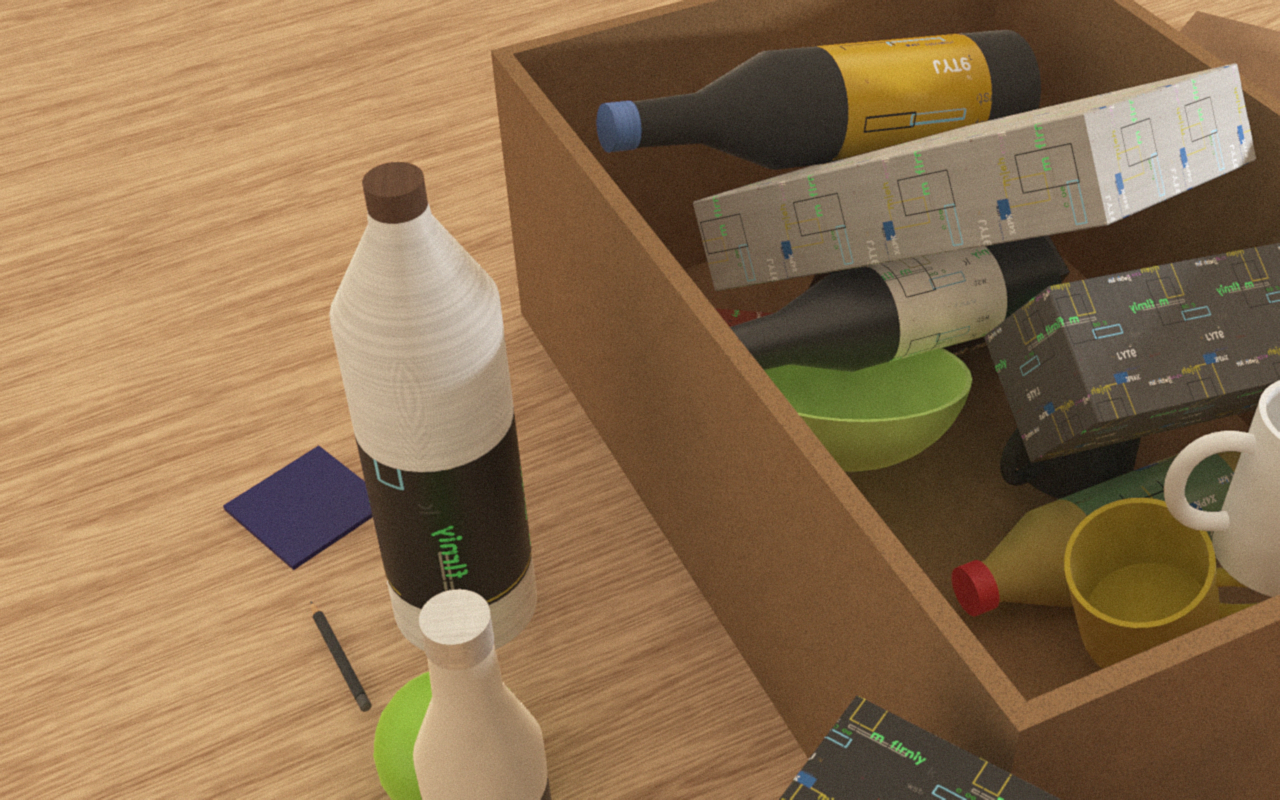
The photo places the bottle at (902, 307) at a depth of 0.949 m.
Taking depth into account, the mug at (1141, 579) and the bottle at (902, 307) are 0.207 m apart.
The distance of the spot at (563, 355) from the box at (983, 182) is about 0.361 m.
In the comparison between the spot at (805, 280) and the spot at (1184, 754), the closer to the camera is the spot at (1184, 754).
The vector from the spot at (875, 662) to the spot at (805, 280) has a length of 0.499 m.
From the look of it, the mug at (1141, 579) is 0.918 m from the camera.
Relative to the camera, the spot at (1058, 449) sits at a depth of 0.876 m.
